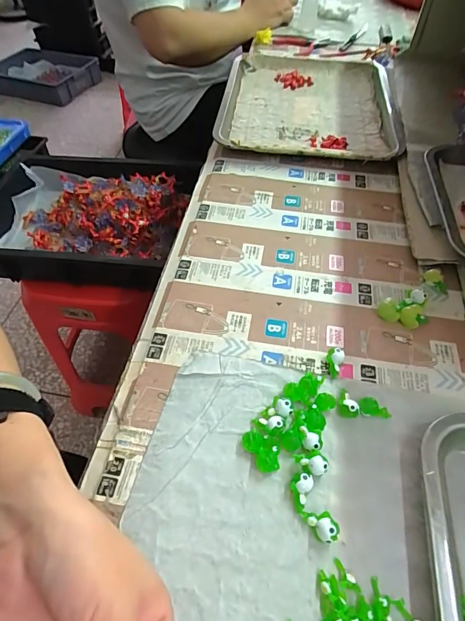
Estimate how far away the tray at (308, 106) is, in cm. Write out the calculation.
Edges: (215, 122), (404, 138)
Actual span ≈ 29.6 cm
Apparent span = √((404 − 215)² + (138 − 122)²) = 190 px
Focal length ≈ 370 px
Distance from the camera = focal length × actual span ÷ apparent span = 370 × 29.6 ÷ 190 = 57.6 cm
